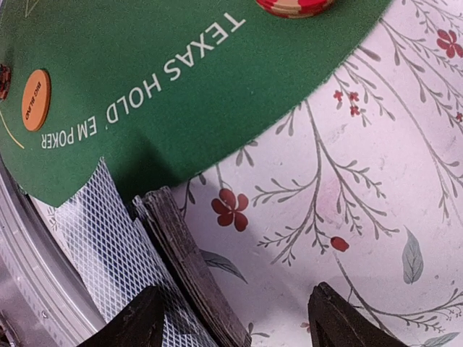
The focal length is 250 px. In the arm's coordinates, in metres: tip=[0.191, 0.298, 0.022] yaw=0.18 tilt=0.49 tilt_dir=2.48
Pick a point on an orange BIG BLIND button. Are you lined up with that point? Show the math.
Orange BIG BLIND button: pixel (37, 90)
Spot straight below the gripper: (245, 282)
Gap right in the image ≈ -0.156 m
Gap up in the image ≈ 0.114 m
Image right, in the arm's axes = (cos(yaw), sin(yaw)) = (cos(0.18), sin(0.18)) = (0.984, 0.179)
Image up, in the arm's axes = (-sin(yaw), cos(yaw)) = (-0.179, 0.984)
Move = gap right × image right + gap up × image up = -0.156 × (0.984, 0.179) + 0.114 × (-0.179, 0.984) = (-0.174, 0.084) m
Goal = tip + move = (0.191, 0.298) + (-0.174, 0.084) = (0.017, 0.382) m
Distance to move = √((-0.174)² + 0.084²) = 0.193 m
Lined up (within 0.02 m)? 0.193 ≥ 0.02, so no
